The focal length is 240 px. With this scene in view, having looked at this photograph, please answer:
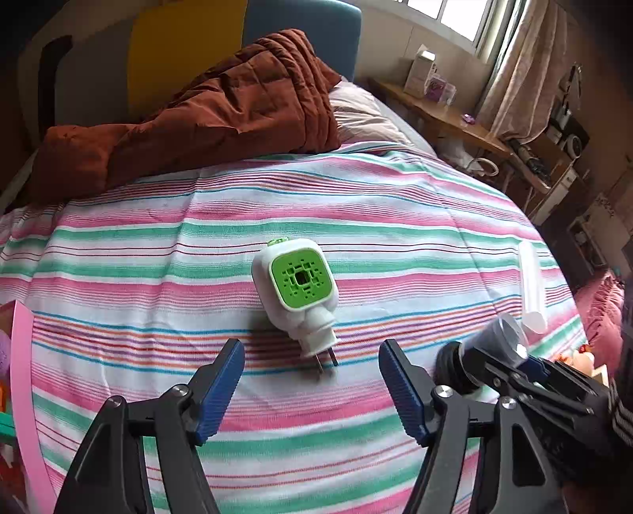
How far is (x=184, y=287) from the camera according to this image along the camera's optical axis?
6.84 inches

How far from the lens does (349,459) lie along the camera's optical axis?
126 millimetres

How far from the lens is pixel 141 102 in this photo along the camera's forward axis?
34.9 centimetres

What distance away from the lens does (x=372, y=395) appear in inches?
6.12

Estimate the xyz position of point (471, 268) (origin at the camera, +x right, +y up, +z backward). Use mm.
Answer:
(191, 10, -244)

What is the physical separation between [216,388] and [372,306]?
14.6cm

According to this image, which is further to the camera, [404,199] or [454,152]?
[454,152]

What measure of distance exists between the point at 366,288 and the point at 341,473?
0.487ft

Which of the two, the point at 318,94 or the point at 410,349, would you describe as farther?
the point at 318,94

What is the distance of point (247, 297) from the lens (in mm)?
180

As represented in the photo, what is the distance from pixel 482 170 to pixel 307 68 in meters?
0.80

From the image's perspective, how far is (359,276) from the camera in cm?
21.0

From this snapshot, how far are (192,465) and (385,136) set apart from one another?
471 mm

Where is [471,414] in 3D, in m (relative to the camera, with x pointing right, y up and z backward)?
(0.058, -0.050, -0.063)

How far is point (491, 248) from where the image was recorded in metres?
0.28

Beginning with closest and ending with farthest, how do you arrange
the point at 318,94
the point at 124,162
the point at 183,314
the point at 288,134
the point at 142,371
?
the point at 142,371 → the point at 183,314 → the point at 124,162 → the point at 288,134 → the point at 318,94

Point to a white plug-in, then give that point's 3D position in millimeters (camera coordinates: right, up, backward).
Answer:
(298, 291), at (-8, -9, -148)

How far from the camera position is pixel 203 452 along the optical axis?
0.11 metres
